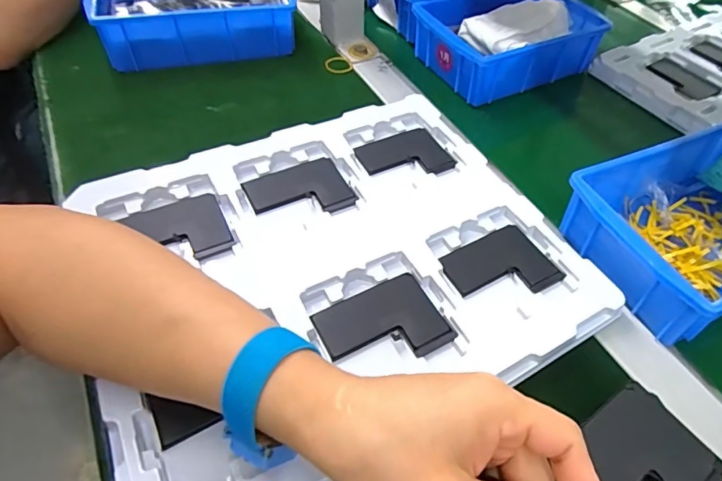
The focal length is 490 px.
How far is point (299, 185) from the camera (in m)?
0.403
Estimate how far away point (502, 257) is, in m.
0.368
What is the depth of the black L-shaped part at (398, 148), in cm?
44.9
